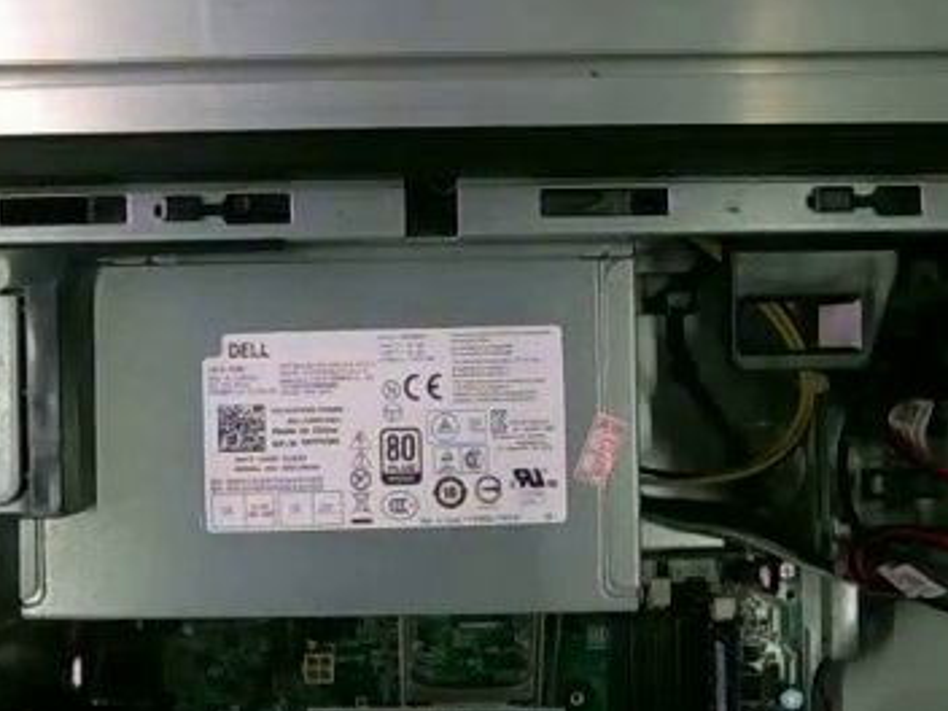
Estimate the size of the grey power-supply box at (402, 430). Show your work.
Physical span: about 11.6 cm
Endpoints: (95, 436), (633, 427)
Span in the image = sqrt((633 - 95)^2 + (436 - 427)^2) = 538 px
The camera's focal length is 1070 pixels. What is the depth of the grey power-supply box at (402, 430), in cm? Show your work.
Depth = focal length * physical span / span in the image = 1070 * 11.6 / 538 = 23.1 cm
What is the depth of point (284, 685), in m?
0.37
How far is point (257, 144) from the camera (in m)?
0.22
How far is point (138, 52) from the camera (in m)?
0.39
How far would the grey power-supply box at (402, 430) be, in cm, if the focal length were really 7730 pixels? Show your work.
Depth = focal length * physical span / span in the image = 7730 * 11.6 / 538 = 166.7 cm
